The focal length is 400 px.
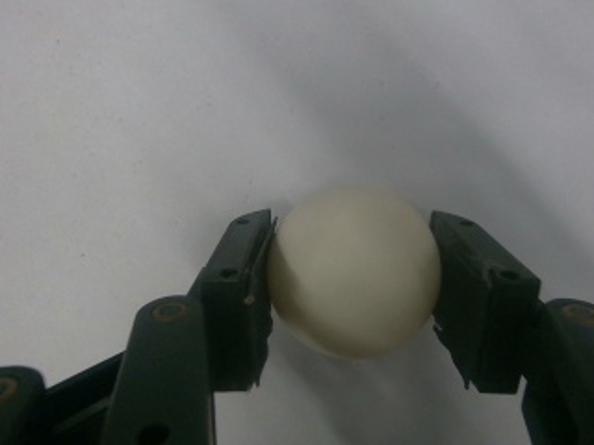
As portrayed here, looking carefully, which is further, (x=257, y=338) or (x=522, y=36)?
(x=522, y=36)

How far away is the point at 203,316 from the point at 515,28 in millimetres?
122

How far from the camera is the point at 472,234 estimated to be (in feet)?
0.28

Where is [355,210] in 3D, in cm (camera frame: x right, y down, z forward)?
(1.2, -0.2, 8.3)

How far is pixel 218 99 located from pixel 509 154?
88 mm

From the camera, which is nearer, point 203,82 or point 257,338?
point 257,338

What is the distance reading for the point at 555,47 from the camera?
12.0cm

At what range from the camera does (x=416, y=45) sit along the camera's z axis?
11.9cm

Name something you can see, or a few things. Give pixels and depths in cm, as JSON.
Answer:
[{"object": "cream-white ball", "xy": [353, 273], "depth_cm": 7.9}]

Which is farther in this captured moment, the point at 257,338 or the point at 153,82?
the point at 153,82

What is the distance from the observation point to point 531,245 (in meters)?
0.12

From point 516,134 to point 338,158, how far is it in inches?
2.14

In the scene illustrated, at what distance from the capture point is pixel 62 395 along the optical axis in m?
0.06

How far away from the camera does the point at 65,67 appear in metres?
0.12

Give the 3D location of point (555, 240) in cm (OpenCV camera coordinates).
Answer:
(7.8, 0.5, 11.8)

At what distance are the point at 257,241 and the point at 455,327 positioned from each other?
0.04 meters

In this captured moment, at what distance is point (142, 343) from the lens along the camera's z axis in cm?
6.1

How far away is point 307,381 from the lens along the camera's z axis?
11.6cm
